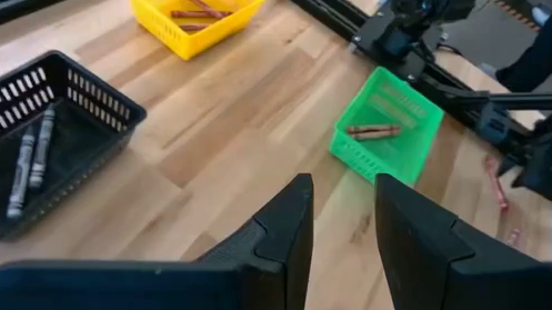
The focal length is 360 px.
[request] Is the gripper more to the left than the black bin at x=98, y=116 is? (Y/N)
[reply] N
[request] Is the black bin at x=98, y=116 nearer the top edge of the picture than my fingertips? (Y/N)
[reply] Y
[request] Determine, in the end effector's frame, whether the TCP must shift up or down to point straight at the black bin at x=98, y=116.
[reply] down
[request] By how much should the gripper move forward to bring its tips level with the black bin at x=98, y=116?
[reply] 0.252 m
